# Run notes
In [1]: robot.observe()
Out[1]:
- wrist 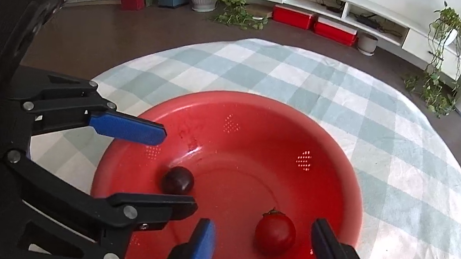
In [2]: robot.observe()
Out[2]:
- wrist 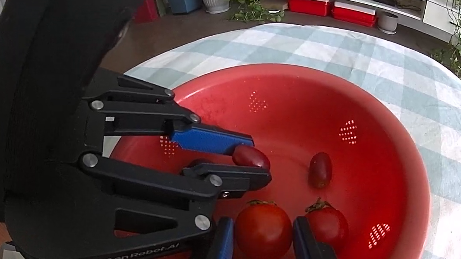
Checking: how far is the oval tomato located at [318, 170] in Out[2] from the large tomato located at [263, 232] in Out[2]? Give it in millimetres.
76
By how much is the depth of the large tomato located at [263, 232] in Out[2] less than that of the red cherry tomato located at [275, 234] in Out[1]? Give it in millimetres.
56
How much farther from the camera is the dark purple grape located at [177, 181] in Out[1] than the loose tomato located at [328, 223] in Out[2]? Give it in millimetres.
54
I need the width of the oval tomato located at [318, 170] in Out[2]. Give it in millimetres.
18
